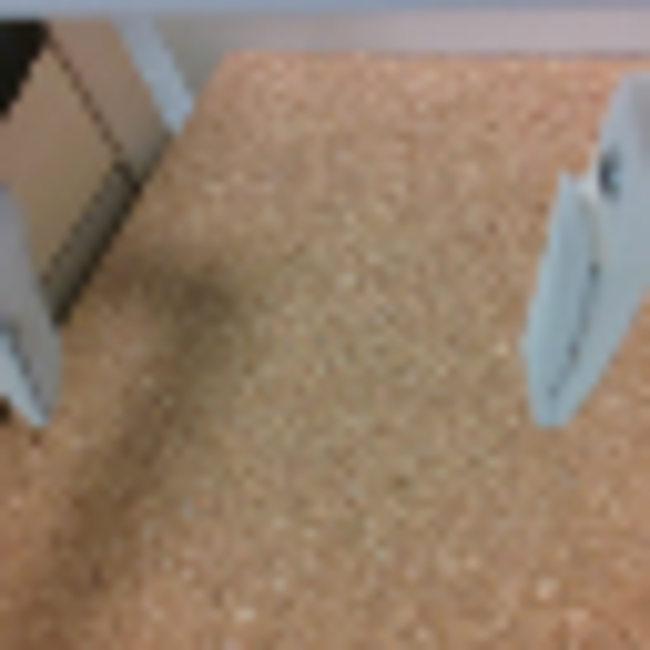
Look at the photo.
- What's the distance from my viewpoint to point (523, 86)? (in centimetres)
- 48.9 centimetres
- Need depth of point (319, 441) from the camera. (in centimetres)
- 40.2 centimetres
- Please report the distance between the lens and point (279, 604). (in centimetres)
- 36.5 centimetres
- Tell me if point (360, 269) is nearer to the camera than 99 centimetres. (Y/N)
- Y
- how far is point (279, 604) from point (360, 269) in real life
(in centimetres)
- 15.0 centimetres
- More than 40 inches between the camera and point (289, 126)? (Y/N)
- N
